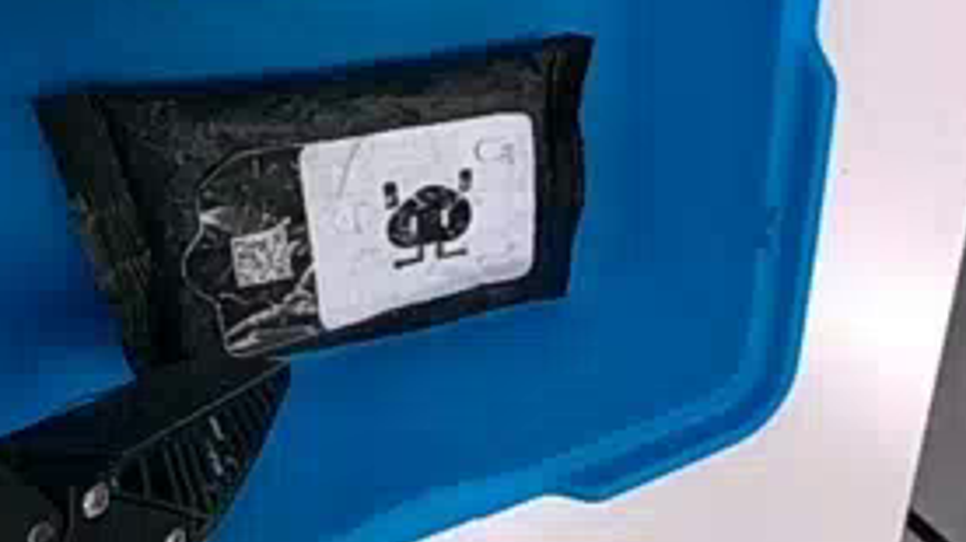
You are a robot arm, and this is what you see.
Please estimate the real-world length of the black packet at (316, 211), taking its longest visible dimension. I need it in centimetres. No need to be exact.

About 14 centimetres

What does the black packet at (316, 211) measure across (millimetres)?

About 77 millimetres

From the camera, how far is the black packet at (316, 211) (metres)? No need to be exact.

About 0.20 metres

